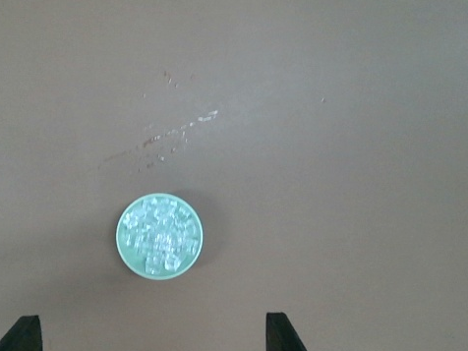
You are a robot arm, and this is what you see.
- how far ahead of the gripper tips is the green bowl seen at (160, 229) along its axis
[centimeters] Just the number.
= 44.2
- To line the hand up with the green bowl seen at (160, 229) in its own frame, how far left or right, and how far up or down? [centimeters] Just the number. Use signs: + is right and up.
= [-1.5, -6.7]
